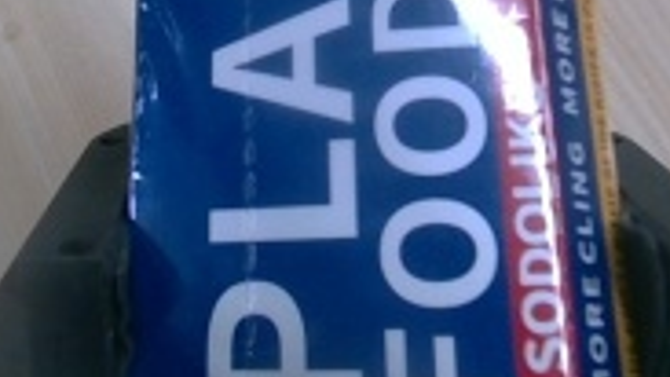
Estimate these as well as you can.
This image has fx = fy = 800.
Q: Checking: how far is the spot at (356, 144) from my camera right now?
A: Somewhere near 2.5 inches.
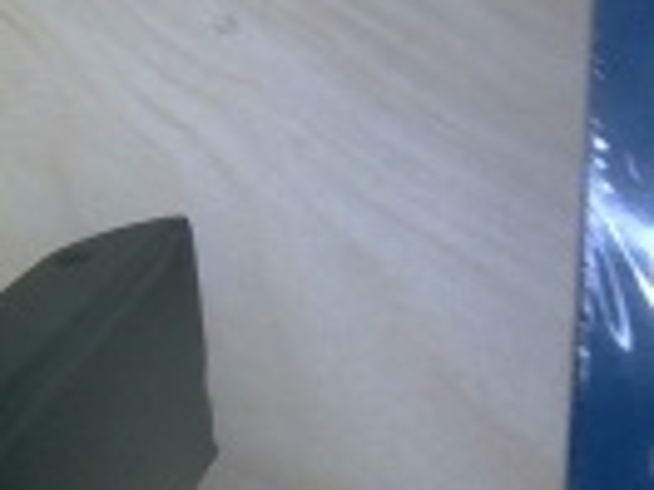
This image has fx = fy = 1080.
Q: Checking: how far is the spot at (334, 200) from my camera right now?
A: Somewhere near 6.8 inches.
